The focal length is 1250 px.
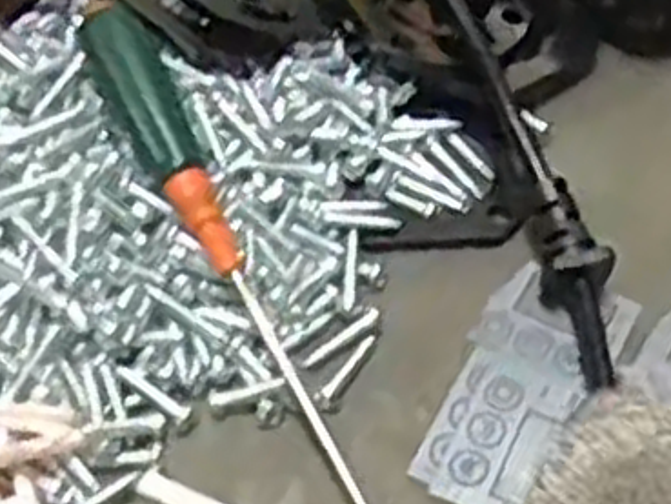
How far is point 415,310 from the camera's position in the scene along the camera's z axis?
30.8 centimetres

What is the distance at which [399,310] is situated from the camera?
30.8cm

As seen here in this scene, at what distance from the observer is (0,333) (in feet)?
0.933

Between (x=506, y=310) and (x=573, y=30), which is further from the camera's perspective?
(x=573, y=30)

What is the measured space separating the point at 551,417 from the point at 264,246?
0.081 meters

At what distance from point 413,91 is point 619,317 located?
0.276 feet

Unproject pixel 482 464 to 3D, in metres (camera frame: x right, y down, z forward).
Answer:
(0.033, 0.048, 0.280)

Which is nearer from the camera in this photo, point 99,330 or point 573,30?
point 99,330

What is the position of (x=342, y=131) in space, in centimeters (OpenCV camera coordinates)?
(0.2, -3.1, 32.7)

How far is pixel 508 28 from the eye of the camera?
33.8 cm

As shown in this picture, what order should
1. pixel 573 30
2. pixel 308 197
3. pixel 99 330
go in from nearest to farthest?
pixel 99 330 < pixel 308 197 < pixel 573 30

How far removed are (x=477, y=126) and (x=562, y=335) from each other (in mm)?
68

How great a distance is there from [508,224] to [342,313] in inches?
1.97

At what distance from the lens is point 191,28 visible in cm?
32.9

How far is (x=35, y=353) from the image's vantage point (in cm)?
28.6

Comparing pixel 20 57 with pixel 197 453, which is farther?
pixel 20 57

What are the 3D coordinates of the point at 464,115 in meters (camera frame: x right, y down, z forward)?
(0.035, -0.037, 0.338)

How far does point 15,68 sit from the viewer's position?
0.324 metres

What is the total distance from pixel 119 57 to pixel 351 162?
0.064 metres

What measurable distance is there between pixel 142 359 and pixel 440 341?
0.233 feet

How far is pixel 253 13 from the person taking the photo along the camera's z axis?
0.334 metres

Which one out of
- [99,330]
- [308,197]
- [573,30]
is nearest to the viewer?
[99,330]

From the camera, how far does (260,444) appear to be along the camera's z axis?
28.8 centimetres
